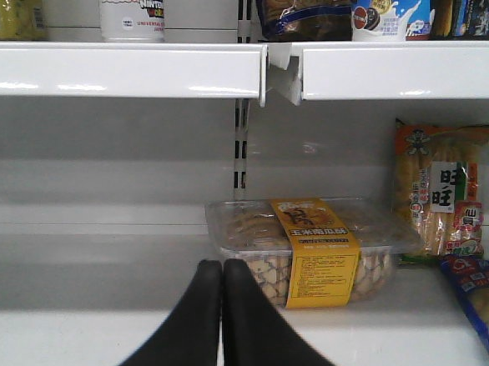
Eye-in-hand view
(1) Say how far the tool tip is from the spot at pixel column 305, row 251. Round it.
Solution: 33 centimetres
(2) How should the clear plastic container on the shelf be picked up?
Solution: Grip it gently by its sides and keep it level so the thin plastic isn't crushed.
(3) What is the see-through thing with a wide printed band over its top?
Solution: A clear plastic food container
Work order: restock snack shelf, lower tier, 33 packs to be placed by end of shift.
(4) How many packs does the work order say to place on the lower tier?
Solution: The work order says to place 33 packs.
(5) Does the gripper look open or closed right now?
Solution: It looks closed
